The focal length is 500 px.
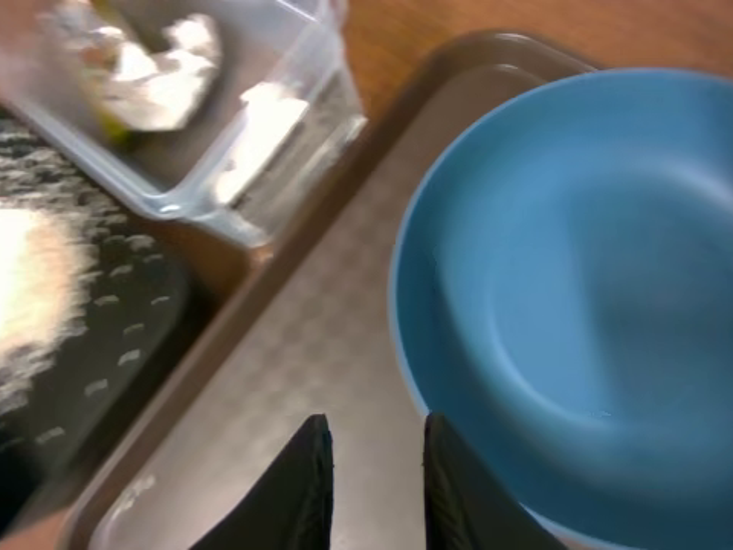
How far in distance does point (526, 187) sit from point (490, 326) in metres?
0.074

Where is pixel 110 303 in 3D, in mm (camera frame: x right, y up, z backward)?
(-162, -18, -313)

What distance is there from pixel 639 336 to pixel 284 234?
19.3cm

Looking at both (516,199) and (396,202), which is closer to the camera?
(516,199)

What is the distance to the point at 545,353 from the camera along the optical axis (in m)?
0.247

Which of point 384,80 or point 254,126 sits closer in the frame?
point 254,126

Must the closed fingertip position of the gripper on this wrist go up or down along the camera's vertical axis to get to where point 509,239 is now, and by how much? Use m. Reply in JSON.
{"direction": "up", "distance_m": 0.053}

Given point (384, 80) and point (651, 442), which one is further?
point (384, 80)

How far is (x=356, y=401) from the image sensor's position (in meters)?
0.265

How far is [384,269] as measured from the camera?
0.917ft

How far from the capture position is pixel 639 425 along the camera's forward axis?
230 millimetres

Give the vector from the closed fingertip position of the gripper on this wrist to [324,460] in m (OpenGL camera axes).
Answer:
(-0.007, 0.003, 0.011)

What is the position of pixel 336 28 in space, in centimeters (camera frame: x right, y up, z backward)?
(-1.3, 10.9, -21.7)

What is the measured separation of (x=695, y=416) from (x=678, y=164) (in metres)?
0.120

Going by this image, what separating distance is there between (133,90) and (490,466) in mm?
287

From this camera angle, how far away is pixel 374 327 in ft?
0.896

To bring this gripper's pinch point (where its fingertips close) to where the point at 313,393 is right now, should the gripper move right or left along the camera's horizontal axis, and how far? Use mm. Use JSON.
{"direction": "left", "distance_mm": 29}

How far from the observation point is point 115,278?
31.7 cm

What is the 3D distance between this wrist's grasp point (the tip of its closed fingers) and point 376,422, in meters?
0.171

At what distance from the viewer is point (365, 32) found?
1.058ft

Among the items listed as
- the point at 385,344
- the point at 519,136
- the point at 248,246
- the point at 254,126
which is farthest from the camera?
the point at 248,246

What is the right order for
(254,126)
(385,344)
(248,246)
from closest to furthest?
(254,126) < (385,344) < (248,246)

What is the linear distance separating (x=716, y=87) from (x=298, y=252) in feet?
0.713

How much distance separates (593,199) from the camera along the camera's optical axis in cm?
25.6

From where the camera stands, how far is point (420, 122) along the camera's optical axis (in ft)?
0.970

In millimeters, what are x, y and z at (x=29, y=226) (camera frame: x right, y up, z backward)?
(-235, 34, -343)

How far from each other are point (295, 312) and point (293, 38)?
0.157m
